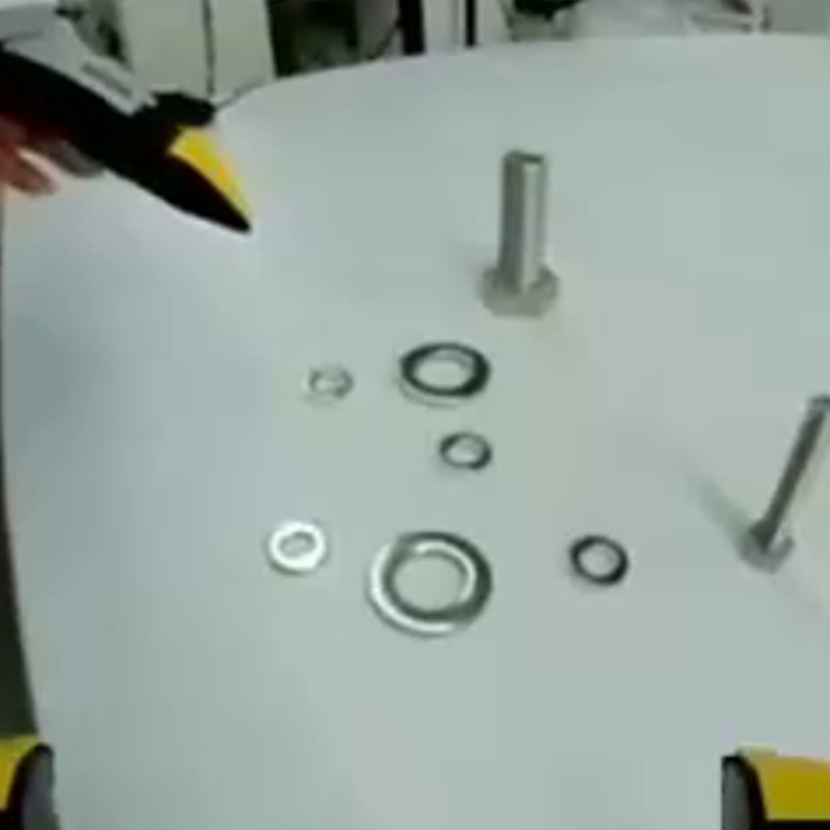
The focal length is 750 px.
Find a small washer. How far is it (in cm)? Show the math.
Pixel: (443, 369)
Opposite edges: (400, 372), (488, 372)
Size in pixels = 488 - 400 = 88 px
Real size ~ 3.3 cm
Depth = focal length * real size / size in pixels = 750 * 3.3 / 88 = 28.1 cm
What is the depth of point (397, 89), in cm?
56.1
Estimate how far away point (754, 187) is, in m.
0.399
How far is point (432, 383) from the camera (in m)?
0.277
